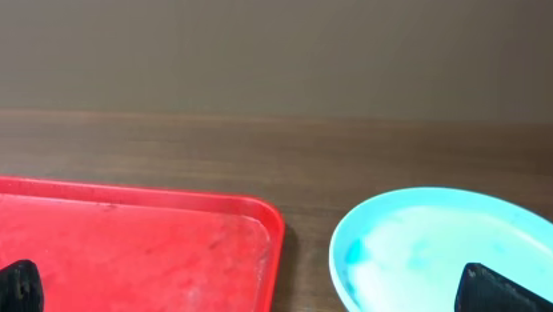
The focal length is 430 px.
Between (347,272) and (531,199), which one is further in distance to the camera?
(531,199)

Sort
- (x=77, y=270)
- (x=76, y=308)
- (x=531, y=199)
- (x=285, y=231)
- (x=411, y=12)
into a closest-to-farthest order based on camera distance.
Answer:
(x=76, y=308) → (x=77, y=270) → (x=285, y=231) → (x=531, y=199) → (x=411, y=12)

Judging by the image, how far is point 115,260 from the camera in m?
0.372

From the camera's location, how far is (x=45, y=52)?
626mm

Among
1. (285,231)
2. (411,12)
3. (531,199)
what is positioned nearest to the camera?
(285,231)

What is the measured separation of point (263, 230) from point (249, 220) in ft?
0.062

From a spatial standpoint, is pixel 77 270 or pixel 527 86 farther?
pixel 527 86

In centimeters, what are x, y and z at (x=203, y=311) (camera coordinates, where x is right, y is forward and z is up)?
(-5.5, 32.6, -11.4)

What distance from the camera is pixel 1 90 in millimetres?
671

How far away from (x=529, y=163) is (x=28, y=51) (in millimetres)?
700

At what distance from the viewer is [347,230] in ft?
1.235

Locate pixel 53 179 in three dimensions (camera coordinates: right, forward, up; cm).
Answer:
(-26.2, 49.5, -2.7)

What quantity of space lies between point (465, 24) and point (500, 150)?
159 millimetres

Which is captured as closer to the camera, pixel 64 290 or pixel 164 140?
pixel 64 290

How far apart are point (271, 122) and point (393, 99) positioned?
0.172 m

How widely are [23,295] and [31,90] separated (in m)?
0.685

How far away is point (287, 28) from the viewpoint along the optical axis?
566 mm

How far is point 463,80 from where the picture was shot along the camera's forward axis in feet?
1.883

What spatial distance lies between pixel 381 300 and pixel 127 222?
242 mm

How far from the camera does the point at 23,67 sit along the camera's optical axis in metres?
0.645

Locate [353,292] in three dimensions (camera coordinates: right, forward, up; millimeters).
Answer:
(57, 333, -101)

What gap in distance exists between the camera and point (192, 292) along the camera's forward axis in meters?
0.341

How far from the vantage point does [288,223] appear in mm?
419
